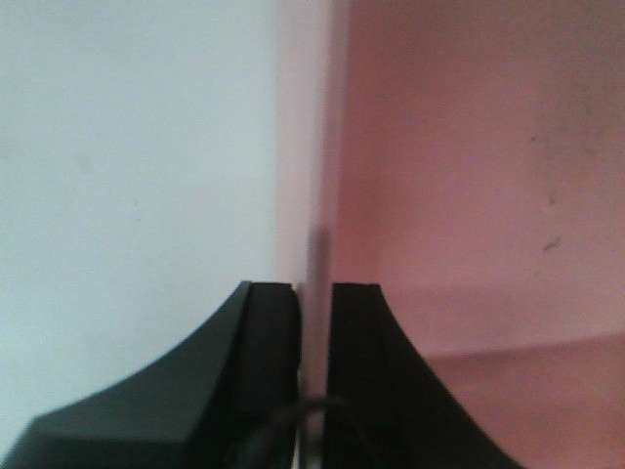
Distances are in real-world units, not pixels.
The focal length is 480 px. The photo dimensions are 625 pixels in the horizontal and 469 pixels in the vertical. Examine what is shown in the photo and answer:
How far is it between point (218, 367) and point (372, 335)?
0.031 m

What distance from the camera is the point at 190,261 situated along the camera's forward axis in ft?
0.702

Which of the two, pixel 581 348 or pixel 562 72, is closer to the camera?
pixel 562 72

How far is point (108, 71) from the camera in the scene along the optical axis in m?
0.186

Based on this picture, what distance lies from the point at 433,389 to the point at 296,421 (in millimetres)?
24

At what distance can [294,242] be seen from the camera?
0.193 meters

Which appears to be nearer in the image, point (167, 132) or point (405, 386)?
point (405, 386)

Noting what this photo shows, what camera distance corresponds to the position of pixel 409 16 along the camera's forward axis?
174 mm

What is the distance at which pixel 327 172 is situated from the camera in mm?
194

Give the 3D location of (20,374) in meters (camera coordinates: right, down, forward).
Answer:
(-0.123, 0.071, 0.216)

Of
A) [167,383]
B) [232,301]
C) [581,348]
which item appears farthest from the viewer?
[581,348]

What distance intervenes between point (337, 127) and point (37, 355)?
0.163 metres

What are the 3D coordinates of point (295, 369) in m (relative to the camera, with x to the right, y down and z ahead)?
(-0.001, 0.028, 0.087)

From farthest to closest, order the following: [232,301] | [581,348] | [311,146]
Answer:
1. [581,348]
2. [311,146]
3. [232,301]

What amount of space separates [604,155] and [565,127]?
0.073ft

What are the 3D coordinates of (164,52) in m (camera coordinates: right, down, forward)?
(-0.052, -0.061, 0.187)

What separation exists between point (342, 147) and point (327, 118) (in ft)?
0.053

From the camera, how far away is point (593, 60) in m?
0.187

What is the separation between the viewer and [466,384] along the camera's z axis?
0.791 ft

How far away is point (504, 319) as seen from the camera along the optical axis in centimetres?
22.6

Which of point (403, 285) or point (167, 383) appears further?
point (403, 285)

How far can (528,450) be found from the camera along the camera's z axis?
243 millimetres

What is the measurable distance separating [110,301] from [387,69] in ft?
0.498
